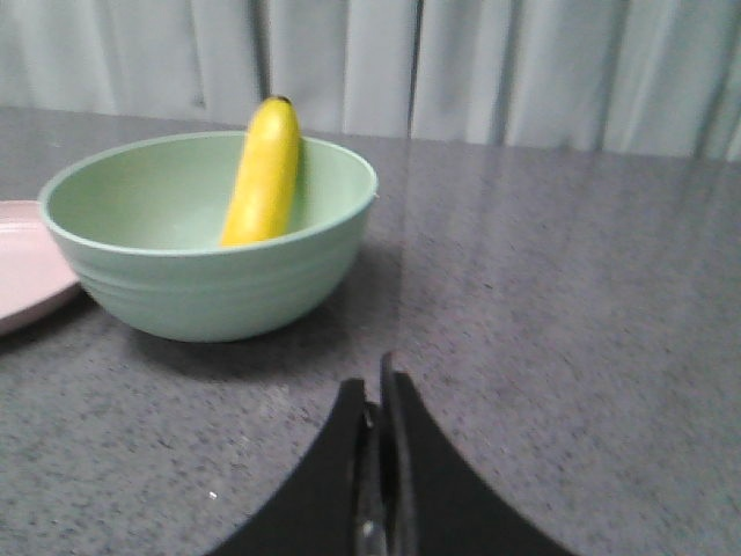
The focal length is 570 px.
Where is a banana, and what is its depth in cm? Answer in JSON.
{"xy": [258, 211], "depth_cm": 38.5}
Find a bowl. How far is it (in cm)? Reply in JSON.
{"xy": [134, 213], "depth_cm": 41.2}
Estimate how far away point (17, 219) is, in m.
0.484
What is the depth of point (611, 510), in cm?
26.4
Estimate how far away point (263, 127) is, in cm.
40.5
